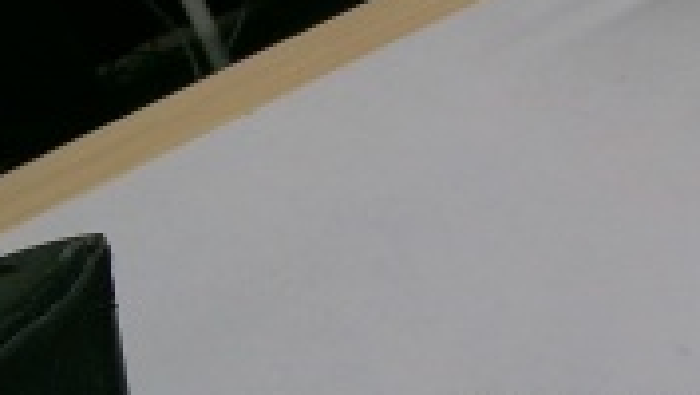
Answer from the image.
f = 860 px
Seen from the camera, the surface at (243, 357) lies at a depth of 0.268 m.
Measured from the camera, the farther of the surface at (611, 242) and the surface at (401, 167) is the surface at (401, 167).
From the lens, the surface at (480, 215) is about 0.283 m away.
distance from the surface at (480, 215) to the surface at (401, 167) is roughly 0.047 m
